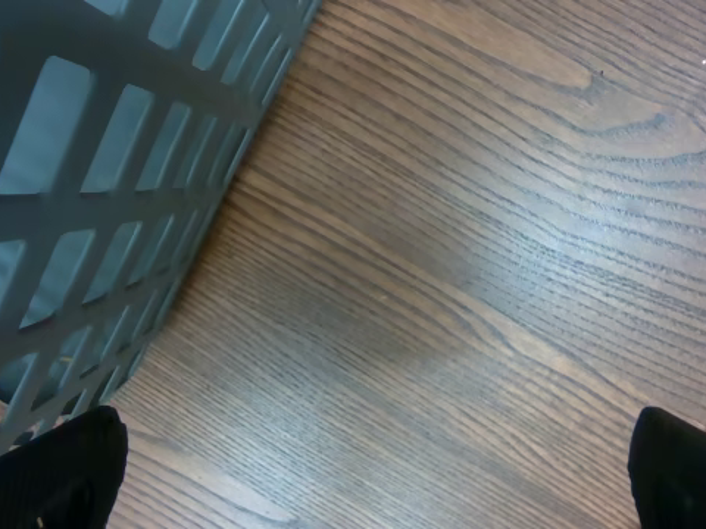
Operator: Does the camera see point (286, 100) from a shorter distance than point (74, 470)?
Robot: No.
Operator: which one is more distant point (277, 351) or point (30, 431)
Answer in a sentence.
Robot: Between point (277, 351) and point (30, 431), the object deeper in the scene is point (277, 351).
Operator: Estimate the camera's range to point (658, 116). Answer in a sentence.
Robot: The depth of point (658, 116) is 22.3 centimeters.
Operator: How far is point (567, 356) away from point (74, 470)? Answer in a sentence.
Robot: Point (567, 356) and point (74, 470) sit about 22.5 centimeters from each other.
Operator: What distance is point (567, 356) from the camera at? Answer in a sentence.
Robot: The depth of point (567, 356) is 24.2 centimeters.
Operator: Give me the range from the camera to point (436, 137). Answer in a sentence.
Robot: The distance from the camera to point (436, 137) is 23.8 centimeters.
